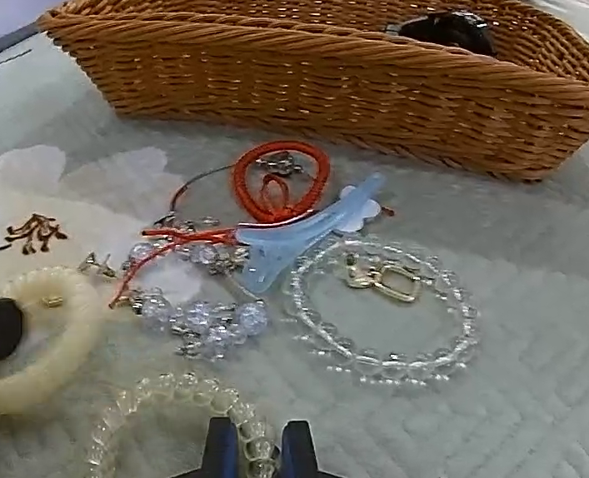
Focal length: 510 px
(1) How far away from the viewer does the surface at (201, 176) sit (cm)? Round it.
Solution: about 22 centimeters
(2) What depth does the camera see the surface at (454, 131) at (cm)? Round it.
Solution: about 22 centimeters
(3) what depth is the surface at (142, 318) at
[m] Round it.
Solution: about 0.15 meters
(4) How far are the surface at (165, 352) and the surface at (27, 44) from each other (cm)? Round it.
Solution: about 39 centimeters
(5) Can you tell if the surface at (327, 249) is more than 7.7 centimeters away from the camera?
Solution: yes
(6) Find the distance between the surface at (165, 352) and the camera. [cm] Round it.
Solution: about 14 centimeters
